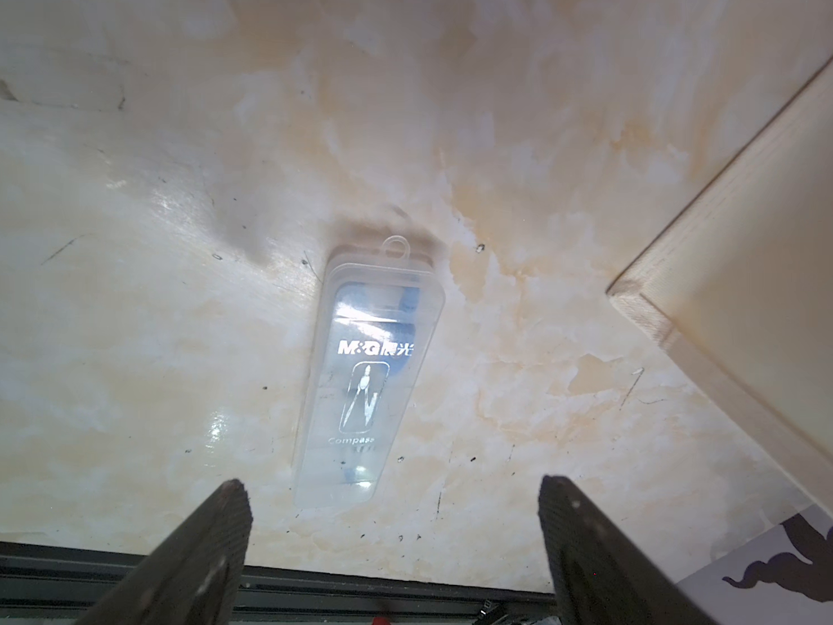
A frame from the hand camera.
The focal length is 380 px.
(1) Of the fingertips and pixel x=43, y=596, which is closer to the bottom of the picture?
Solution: pixel x=43, y=596
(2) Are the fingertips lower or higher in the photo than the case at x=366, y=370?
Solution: lower
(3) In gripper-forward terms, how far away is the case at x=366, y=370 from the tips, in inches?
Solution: 2.1
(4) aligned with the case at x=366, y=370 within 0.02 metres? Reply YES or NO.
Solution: YES
